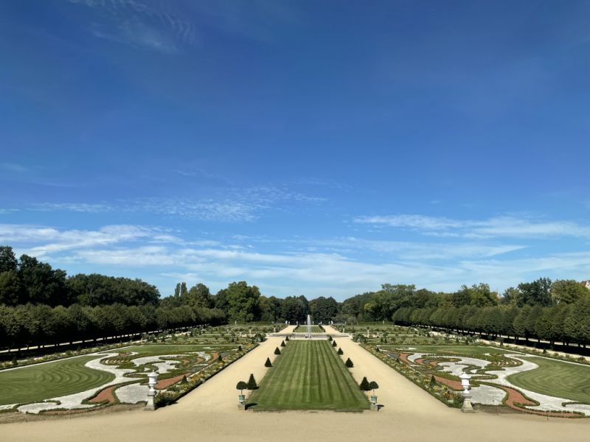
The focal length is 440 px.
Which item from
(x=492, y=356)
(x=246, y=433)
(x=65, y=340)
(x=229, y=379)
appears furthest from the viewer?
(x=65, y=340)

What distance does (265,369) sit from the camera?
1655 inches

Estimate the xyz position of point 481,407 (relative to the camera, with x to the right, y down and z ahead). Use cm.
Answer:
(1106, 1106, 2625)

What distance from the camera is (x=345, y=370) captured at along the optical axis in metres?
41.1

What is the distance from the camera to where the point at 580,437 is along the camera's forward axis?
66.1ft

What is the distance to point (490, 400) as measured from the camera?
28.6 m

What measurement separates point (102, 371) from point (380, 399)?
86.0 ft

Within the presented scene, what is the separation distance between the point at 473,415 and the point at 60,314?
53704mm

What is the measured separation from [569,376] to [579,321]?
17423 mm

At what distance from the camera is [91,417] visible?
23.9 metres

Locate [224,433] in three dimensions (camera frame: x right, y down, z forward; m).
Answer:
(-3.29, 9.94, 20.72)

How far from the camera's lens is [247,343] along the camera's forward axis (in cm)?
6750

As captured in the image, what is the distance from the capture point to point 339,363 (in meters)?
46.5

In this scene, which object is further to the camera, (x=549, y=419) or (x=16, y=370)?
(x=16, y=370)

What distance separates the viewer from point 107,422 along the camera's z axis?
2270 centimetres

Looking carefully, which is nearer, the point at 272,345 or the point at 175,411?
the point at 175,411

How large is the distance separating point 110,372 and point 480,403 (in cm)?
3108

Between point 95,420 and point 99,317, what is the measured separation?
50.1 meters

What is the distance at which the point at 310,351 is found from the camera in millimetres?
59938

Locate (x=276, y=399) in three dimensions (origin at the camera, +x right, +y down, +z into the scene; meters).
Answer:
(-1.20, 11.37, 28.22)

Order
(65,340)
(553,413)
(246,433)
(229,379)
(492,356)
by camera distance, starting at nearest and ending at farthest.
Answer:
(246,433) < (553,413) < (229,379) < (492,356) < (65,340)

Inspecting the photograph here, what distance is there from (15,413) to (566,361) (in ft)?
170

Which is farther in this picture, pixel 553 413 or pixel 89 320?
pixel 89 320
